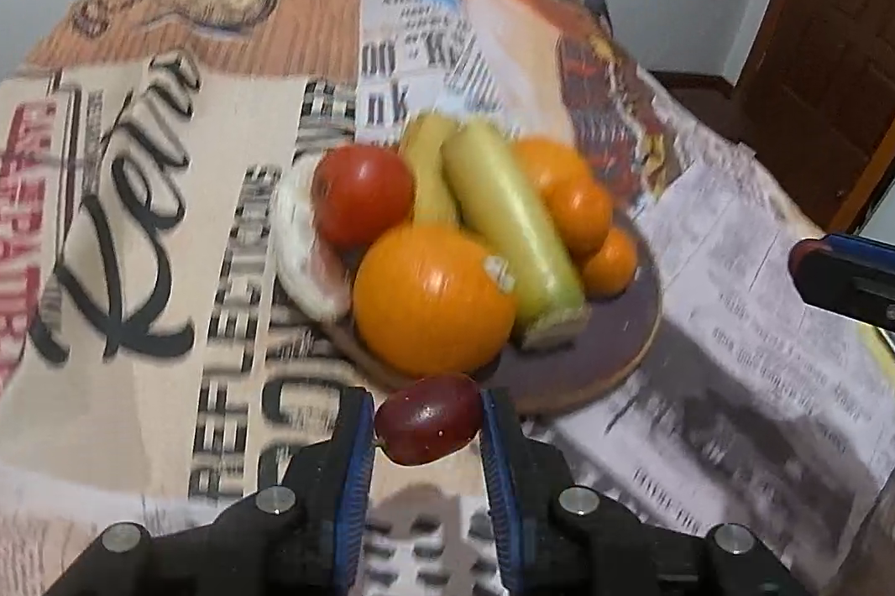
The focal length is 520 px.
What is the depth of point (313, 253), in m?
0.223
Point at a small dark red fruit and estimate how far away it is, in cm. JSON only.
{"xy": [431, 418], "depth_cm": 11.3}
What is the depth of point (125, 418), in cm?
18.8
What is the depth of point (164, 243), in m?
0.257
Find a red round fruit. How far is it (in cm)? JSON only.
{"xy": [361, 183], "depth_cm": 21.9}
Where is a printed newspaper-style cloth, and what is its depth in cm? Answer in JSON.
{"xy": [67, 342], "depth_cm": 19.2}
